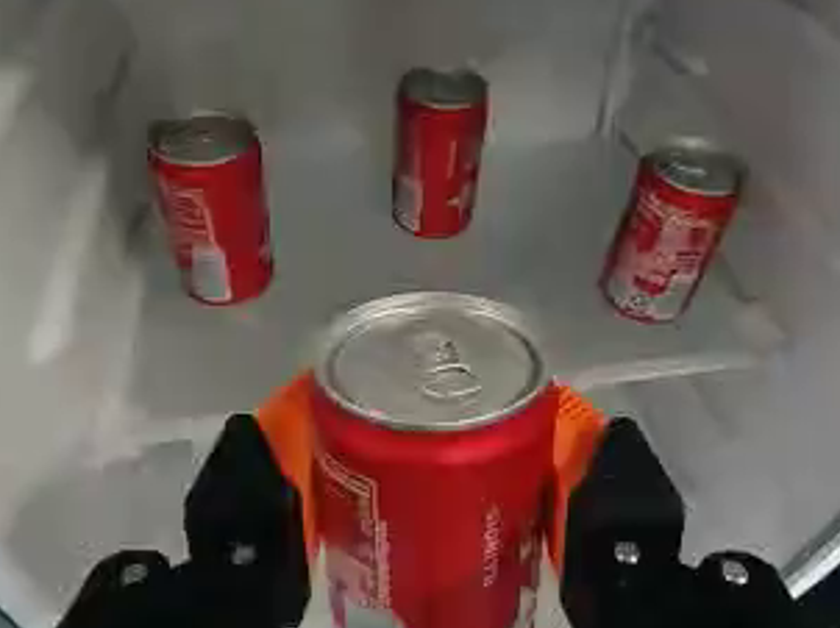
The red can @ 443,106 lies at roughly 387 mm from the camera.
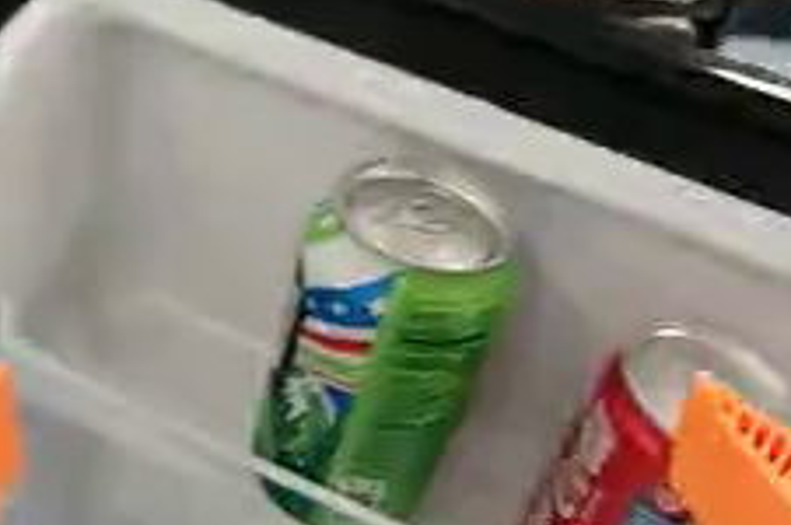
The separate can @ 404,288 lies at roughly 223 mm from the camera.
